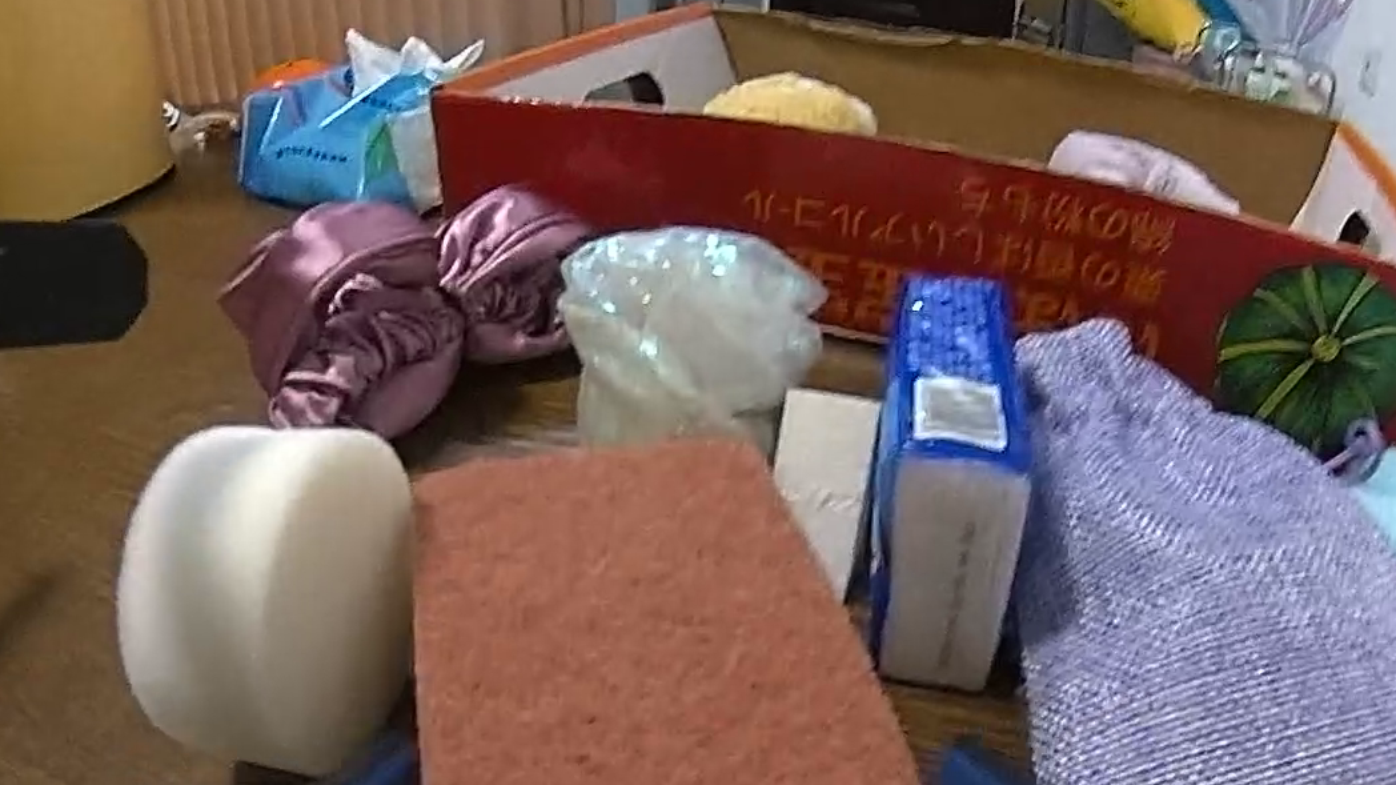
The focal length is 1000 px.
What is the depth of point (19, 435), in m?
0.27
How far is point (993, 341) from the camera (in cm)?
18.8
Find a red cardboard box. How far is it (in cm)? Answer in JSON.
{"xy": [1310, 332], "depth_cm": 22.5}
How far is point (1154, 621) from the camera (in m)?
0.16
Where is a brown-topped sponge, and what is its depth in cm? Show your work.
Pixel: (666, 760)
Edge pixels: (421, 746), (871, 668)
Span in the image = sqrt((871 - 421)**2 + (746 - 668)**2) = 457 px
Actual span ~ 6.1 cm
Depth = focal length * actual span / span in the image = 1000 * 6.1 / 457 = 13.3 cm
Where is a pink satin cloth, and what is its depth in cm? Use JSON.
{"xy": [362, 315], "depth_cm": 24.3}
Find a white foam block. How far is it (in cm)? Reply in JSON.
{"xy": [829, 435], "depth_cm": 20.3}
